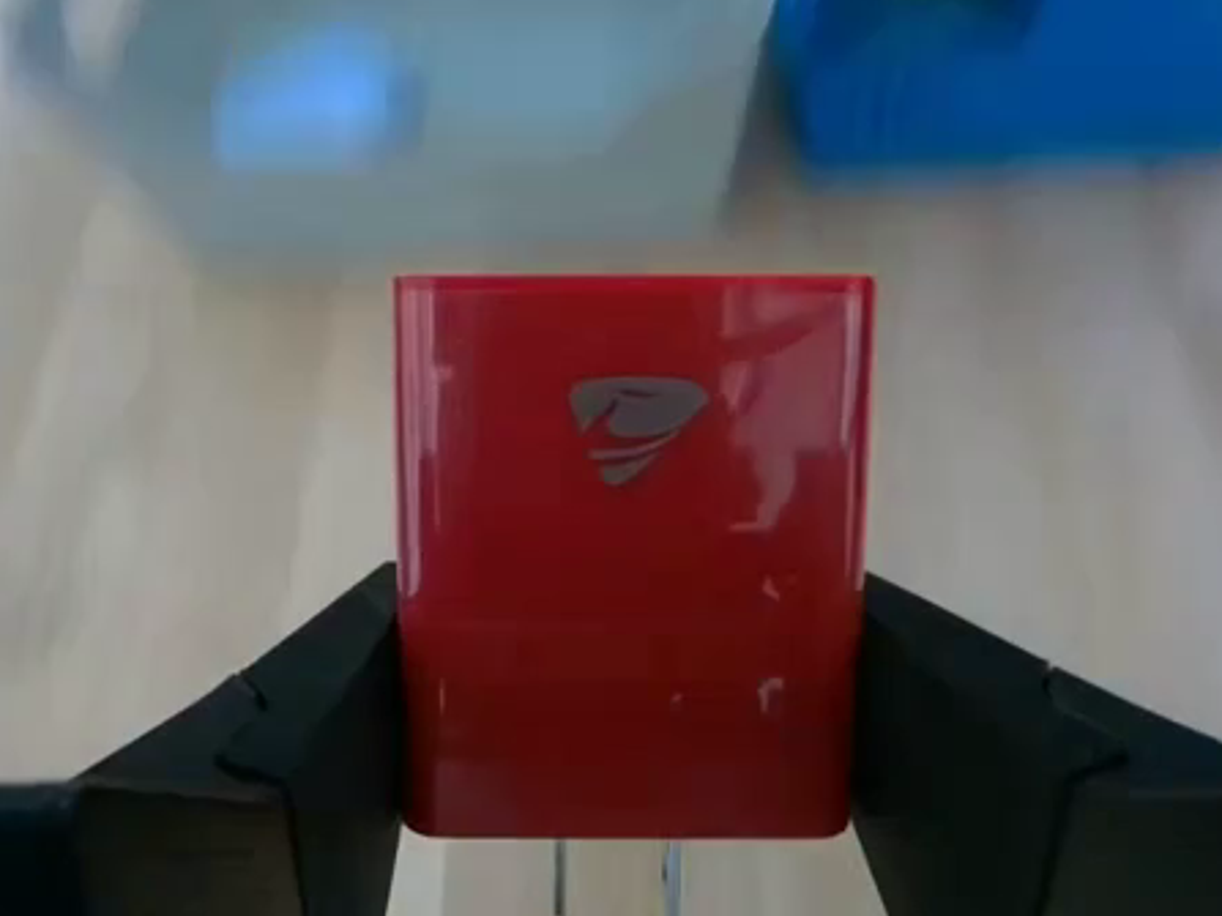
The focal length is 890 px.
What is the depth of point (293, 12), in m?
0.331
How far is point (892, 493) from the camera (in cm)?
21.7
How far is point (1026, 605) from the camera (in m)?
0.201
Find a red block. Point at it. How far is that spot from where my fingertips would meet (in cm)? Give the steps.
Where the fingertips would meet: at (606, 590), depth: about 11.0 cm
Red block: at (632, 526), depth: about 8.2 cm
Forward = object depth - fingertip depth = 8.2 - 11.0 = -2.8 cm
Right of the fingertips: about 0.0 cm
Down from the fingertips: about -1.1 cm
Total distance = sqrt(forward^2 + right^2 + down^2) = sqrt((-2.8)^2 + 0.0^2 + (-1.1)^2) = 3.0 cm
